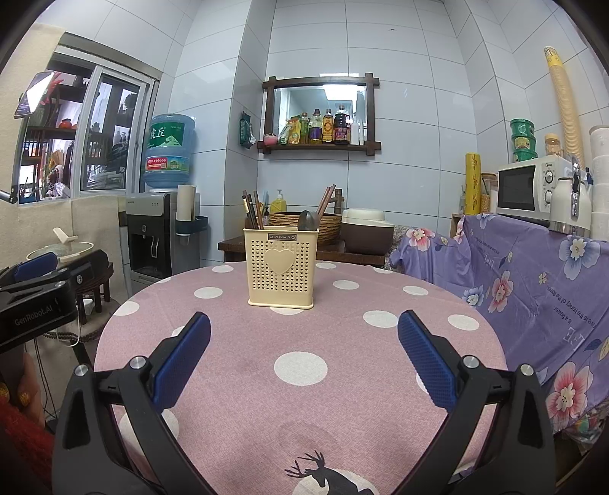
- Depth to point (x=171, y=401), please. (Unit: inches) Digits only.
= 2.4
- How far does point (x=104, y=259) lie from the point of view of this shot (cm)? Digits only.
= 12.6
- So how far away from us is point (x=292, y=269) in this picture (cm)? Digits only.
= 44.5
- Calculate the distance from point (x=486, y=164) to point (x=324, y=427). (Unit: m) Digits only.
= 1.551
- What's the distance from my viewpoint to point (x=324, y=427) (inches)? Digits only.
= 7.1
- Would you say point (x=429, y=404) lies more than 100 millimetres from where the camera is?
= yes
